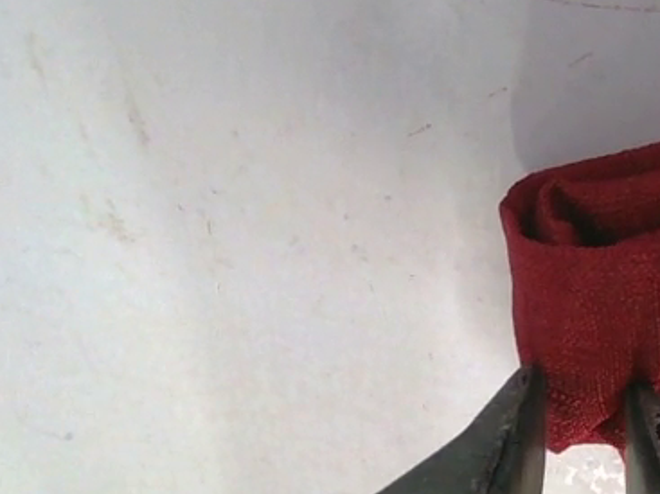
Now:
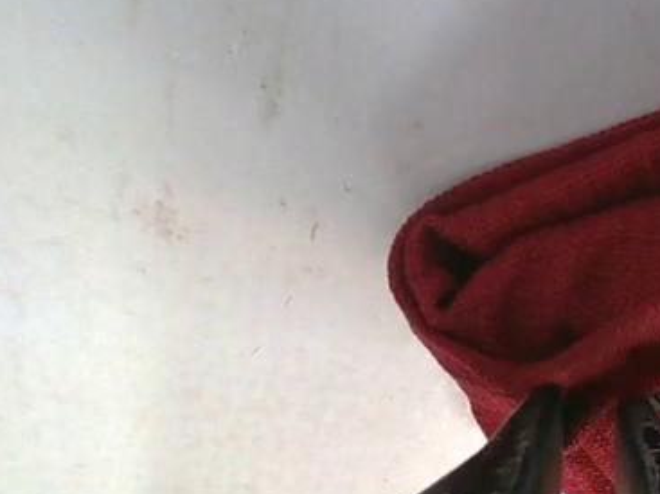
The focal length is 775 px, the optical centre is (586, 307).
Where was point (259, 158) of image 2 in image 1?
[151, 173]
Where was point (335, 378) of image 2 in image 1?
[280, 357]
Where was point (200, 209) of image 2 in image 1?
[135, 217]
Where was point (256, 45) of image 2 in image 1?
[115, 90]
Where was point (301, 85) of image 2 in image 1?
[152, 114]
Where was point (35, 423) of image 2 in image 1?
[109, 397]
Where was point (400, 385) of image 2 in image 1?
[330, 364]
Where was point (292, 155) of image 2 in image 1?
[169, 168]
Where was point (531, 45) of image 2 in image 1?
[278, 57]
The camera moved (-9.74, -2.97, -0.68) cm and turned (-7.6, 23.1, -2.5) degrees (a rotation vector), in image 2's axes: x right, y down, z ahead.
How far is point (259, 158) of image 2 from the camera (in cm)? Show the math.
Match in image 1: (151, 173)
Lens distortion: small
Corrected for the turn = (151, 173) rotated by (7.6, -23.1, 2.5) degrees = (-447, -61)
Parallax in x = -447 - 259 = -706 px
Pixels from centre = -447 - 586 = -1033 px
Depth = (focal length * move right - pixels from centre * move ahead) / parallax = (775 * (-9.74) - (-1033) * (-0.68)) / (-706) = (-7548.5 - 702.44) / (-706) = -8250.94 / (-706) = 11.7 cm
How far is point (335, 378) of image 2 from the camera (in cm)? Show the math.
Match in image 1: (280, 357)
Lens distortion: small
Corrected for the turn = (280, 357) rotated by (7.6, -23.1, 2.5) degrees = (-181, 226)
Parallax in x = -181 - 335 = -516 px
Pixels from centre = -181 - 586 = -767 px
Depth = (focal length * move right - pixels from centre * move ahead) / parallax = (775 * (-9.74) - (-767) * (-0.68)) / (-516) = (-7548.5 - 521.56) / (-516) = -8070.06 / (-516) = 15.6 cm
